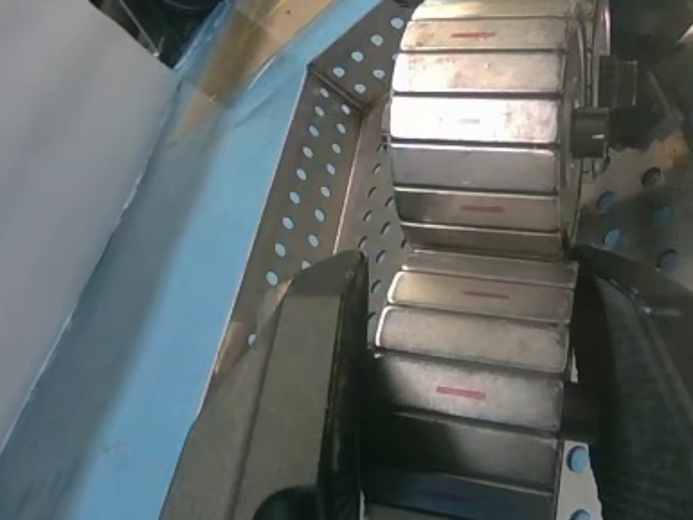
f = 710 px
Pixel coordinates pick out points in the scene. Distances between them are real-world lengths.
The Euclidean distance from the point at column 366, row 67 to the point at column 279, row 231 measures 10.8 cm.
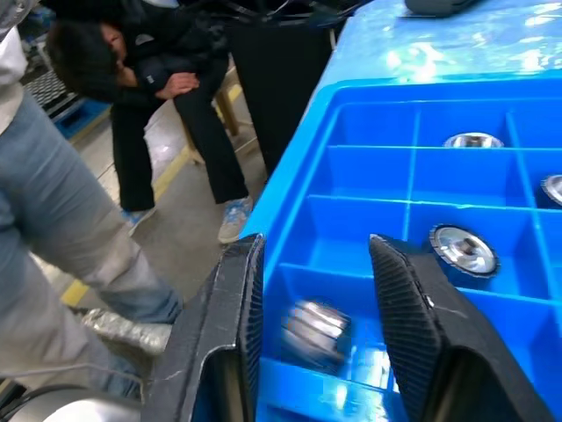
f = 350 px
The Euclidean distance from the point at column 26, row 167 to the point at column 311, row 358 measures 60.0 cm.
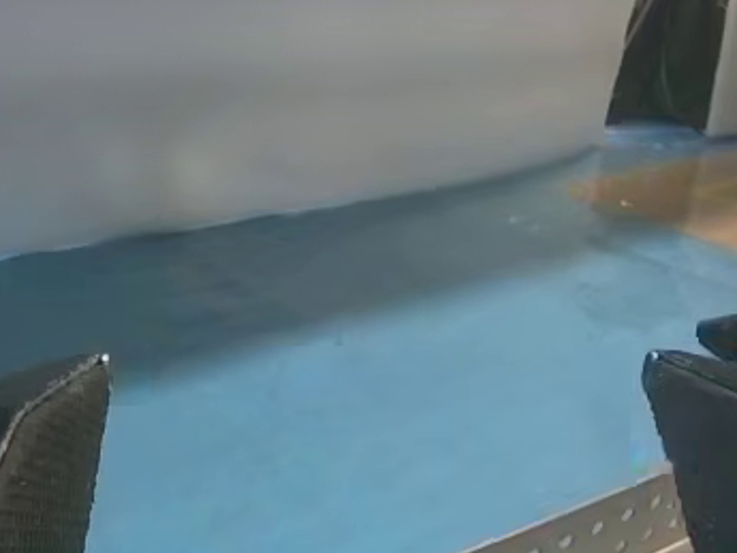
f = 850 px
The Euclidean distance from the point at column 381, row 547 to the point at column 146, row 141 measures 38.0 cm.
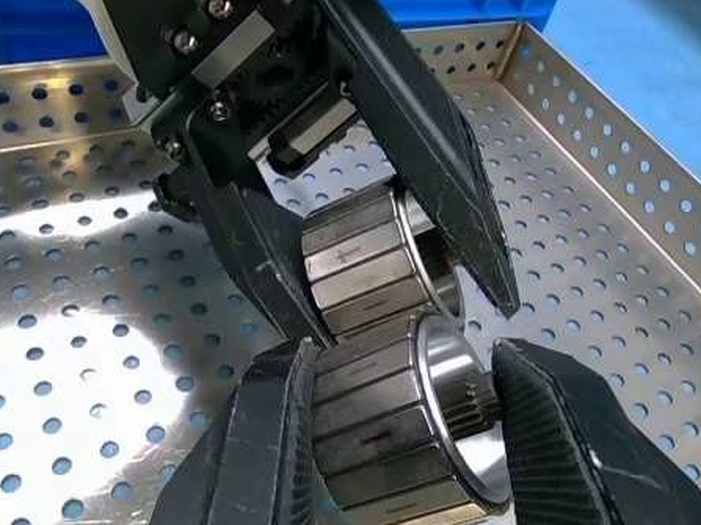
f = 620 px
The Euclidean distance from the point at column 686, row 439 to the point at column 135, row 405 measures 19.8 cm.
